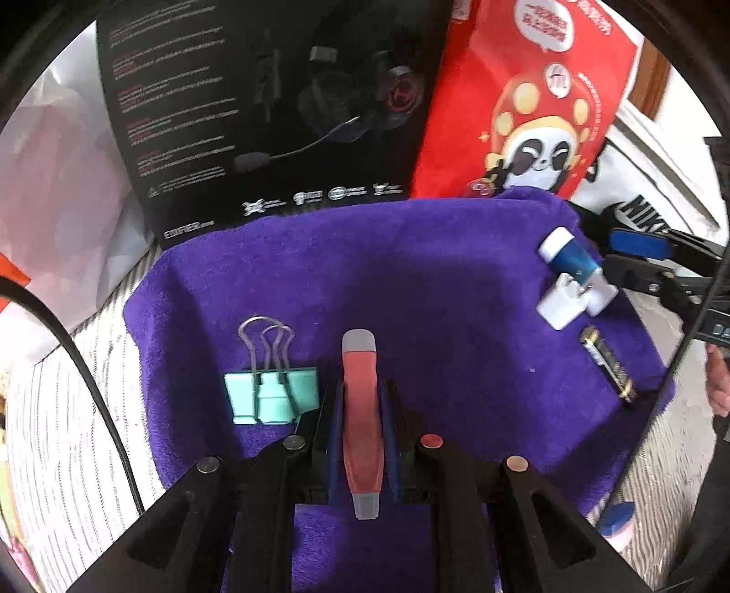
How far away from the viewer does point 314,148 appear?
158 mm

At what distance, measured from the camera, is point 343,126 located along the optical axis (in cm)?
15.0

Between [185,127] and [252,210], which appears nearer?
[185,127]

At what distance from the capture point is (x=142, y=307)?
11.3 centimetres

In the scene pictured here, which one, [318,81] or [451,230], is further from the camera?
[451,230]

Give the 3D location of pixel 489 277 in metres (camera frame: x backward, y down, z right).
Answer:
(-0.184, -0.028, 0.093)

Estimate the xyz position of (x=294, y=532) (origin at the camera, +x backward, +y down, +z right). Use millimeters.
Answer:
(-96, 98, -29)

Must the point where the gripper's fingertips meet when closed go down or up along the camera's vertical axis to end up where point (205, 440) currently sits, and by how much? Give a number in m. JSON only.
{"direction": "down", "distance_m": 0.019}

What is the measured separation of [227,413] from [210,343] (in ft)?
0.126

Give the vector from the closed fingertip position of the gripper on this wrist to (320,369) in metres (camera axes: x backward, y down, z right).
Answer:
(-0.009, -0.008, -0.020)

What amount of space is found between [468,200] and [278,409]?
182mm

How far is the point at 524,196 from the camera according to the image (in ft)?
0.658

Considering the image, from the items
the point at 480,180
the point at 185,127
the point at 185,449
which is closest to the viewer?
the point at 185,449

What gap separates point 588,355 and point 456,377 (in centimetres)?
12.4

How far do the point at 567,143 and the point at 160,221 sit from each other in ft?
1.164

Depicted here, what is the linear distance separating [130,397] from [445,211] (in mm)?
237

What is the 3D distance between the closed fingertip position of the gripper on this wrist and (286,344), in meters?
0.046

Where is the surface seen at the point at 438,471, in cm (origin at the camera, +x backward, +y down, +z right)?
(-6.2, 4.0, 2.0)

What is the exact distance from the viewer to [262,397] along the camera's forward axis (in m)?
0.115

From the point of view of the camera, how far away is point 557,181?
0.725 ft

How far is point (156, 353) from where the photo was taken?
101 mm

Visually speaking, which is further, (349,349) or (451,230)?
(451,230)

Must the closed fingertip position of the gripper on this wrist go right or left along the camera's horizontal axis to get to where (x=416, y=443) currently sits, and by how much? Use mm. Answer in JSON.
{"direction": "right", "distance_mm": 17}

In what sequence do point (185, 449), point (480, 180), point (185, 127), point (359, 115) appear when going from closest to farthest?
point (185, 449)
point (185, 127)
point (359, 115)
point (480, 180)

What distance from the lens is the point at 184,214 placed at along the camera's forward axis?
15.8 cm

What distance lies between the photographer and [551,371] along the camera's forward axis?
0.151m

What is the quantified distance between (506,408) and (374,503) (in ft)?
0.296
